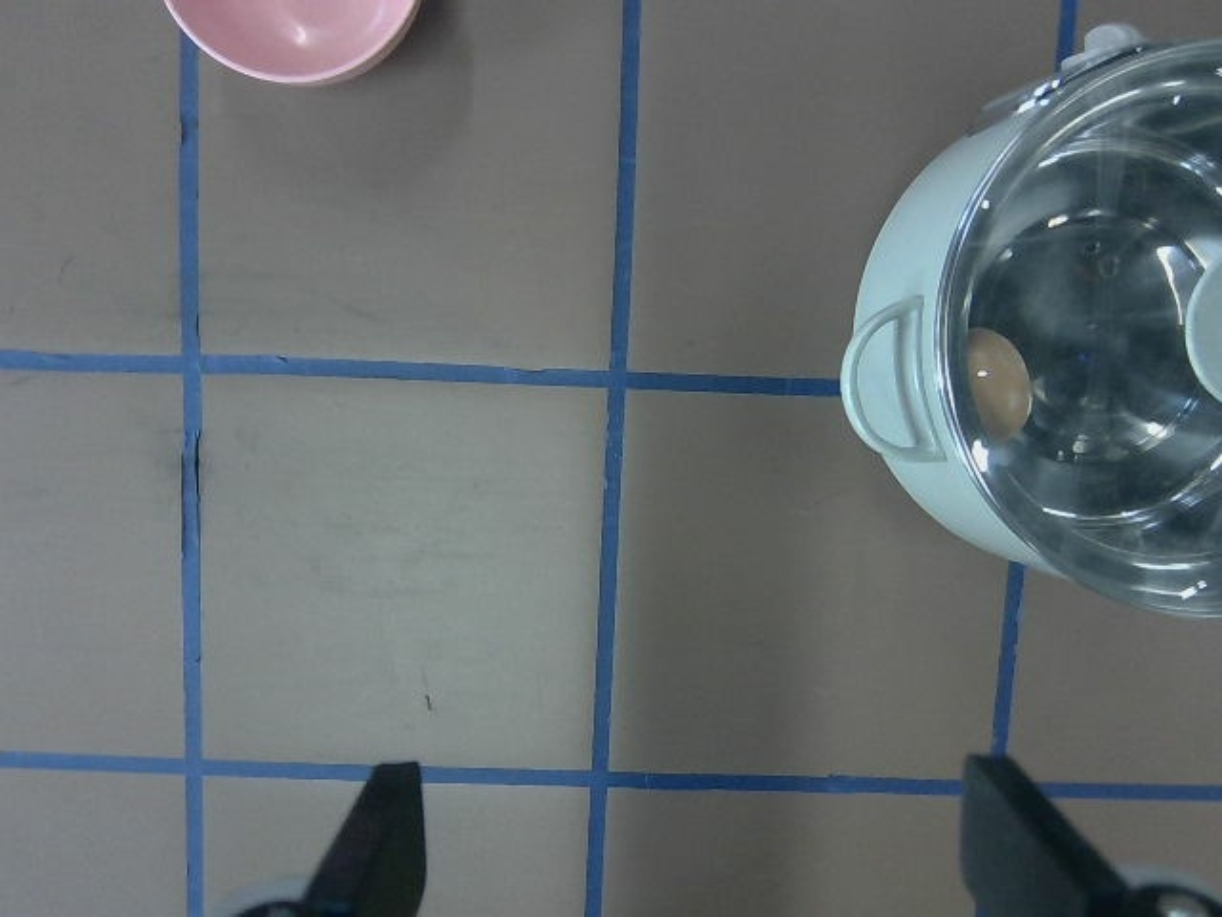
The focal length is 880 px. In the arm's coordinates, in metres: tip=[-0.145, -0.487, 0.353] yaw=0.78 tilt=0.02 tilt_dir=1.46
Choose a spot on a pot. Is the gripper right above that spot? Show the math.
Pot: pixel (1033, 371)
Where the gripper would land: (628, 503)
Offset right in the picture: about 0.217 m
Offset up in the picture: about 0.073 m
Picture right, in the arm's axes = (cos(yaw), sin(yaw)) = (cos(0.78), sin(0.78)) = (0.711, 0.703)
Picture up, in the arm's axes = (-sin(yaw), cos(yaw)) = (-0.703, 0.711)
Move = offset right * picture right + offset up * picture up = 0.217 * (0.711, 0.703) + 0.073 * (-0.703, 0.711) = (0.103, 0.204) m
Goal = tip + move = (-0.145, -0.487) + (0.103, 0.204) = (-0.042, -0.283) m
Distance to move = sqrt(0.103^2 + 0.204^2) = 0.229 m
Lined up (within 0.02 m)? 0.229 >= 0.02, so no
